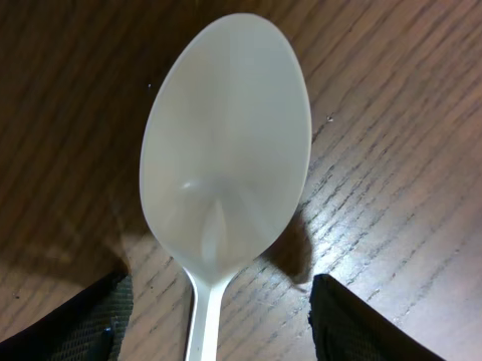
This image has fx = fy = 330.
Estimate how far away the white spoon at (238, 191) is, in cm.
8.1
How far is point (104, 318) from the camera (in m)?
0.082
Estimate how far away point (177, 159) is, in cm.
7.7
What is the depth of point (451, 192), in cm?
9.0
